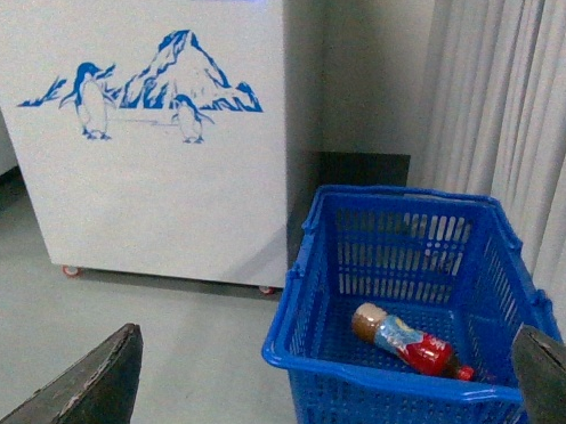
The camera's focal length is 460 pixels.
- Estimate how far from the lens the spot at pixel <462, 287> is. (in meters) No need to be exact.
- 0.82 meters
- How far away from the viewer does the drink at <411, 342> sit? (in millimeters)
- 710 millimeters
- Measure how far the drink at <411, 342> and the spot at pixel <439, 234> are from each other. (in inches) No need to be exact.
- 8 inches
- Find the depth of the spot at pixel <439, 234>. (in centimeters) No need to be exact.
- 79 centimeters
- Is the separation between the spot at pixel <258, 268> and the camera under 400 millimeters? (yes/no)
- No
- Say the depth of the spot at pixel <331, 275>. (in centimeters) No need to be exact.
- 85 centimeters
